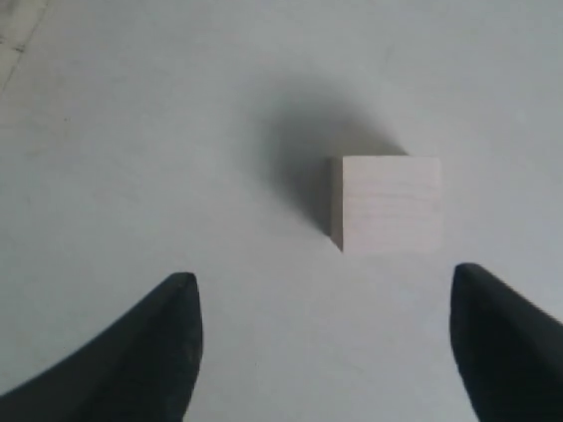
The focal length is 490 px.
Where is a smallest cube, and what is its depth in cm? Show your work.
Position in the image: (386, 197)
Opposite edges: (387, 156), (387, 251)
Apparent span = 251 − 156 = 95 px
True span ≈ 3.7 cm
Distance = focal length × true span / apparent span = 490 × 3.7 / 95 = 19.1 cm
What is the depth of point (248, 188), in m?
0.227
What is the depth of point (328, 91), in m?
0.231
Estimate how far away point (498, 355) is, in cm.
7.8
